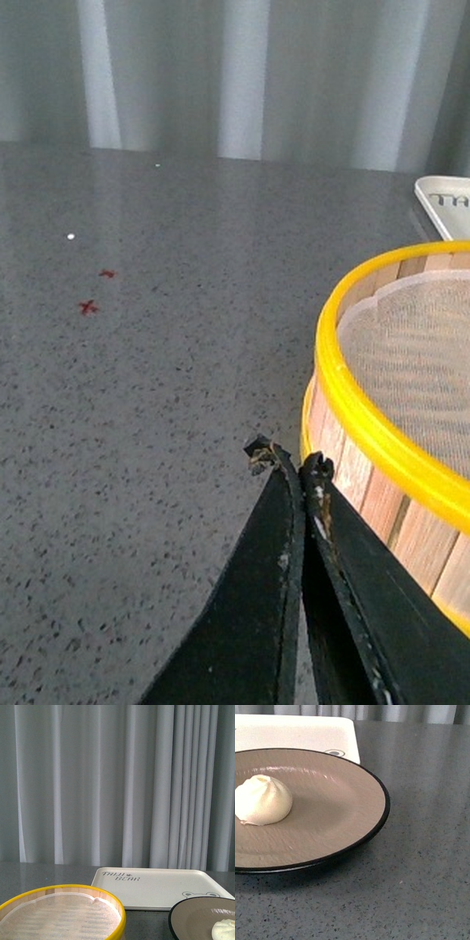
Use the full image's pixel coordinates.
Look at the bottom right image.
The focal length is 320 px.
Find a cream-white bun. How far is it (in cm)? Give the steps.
Pixel: (261, 801)
Endpoints: (262, 774), (262, 825)
Size in the image = 825 - 774 = 51 px
Physical size ≈ 4.8 cm
Distance = focal length × physical size / size in the image = 320 × 4.8 / 51 = 30.1 cm
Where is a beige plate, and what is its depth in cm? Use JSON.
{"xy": [333, 792], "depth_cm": 34.7}
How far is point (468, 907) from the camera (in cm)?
24.8
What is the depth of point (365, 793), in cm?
32.3
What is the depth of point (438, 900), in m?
0.254
